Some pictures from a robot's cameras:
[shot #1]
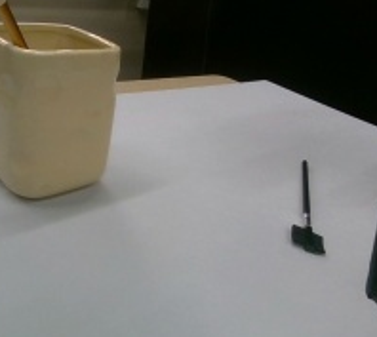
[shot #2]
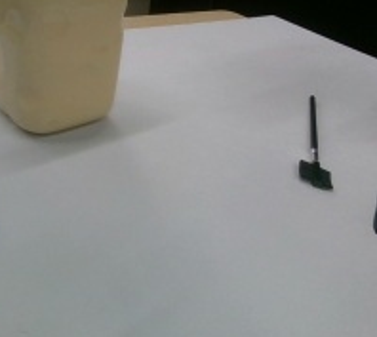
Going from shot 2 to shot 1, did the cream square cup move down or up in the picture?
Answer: Down
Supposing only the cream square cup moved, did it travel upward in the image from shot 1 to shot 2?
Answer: Yes
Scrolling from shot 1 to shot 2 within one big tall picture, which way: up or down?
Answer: Down
